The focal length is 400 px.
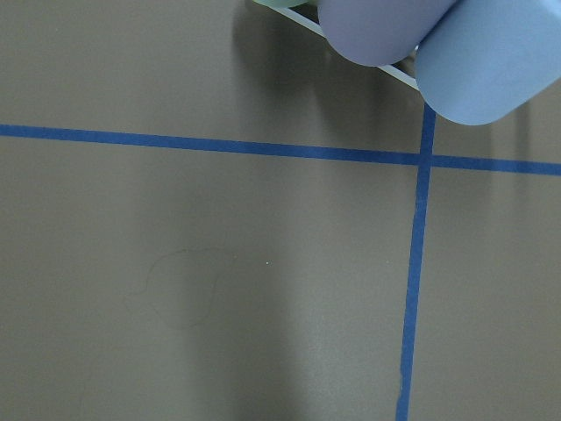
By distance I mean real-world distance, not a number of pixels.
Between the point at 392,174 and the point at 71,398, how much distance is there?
0.358m

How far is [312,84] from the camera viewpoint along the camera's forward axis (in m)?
0.345

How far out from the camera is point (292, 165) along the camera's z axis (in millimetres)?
350

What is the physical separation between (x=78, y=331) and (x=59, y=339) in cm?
2.0

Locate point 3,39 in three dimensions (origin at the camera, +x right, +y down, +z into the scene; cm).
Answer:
(-25.0, -15.3, 36.1)

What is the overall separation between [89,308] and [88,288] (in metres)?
0.018

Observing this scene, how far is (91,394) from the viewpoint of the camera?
14.73 inches

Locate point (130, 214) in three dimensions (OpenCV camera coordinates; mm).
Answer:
(-135, 5, 362)

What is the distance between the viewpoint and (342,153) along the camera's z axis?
1.138 feet

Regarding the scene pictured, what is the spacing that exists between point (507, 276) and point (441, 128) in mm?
138

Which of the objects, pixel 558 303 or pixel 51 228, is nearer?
pixel 558 303

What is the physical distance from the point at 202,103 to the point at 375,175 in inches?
6.40

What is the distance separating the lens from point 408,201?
13.60 inches

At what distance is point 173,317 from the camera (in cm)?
36.5

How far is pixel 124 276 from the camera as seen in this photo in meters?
0.366

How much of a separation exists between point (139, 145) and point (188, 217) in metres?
0.078

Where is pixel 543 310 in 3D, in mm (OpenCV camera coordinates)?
(223, 87, 343)

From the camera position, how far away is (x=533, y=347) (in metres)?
0.345

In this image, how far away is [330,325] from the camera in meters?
0.356
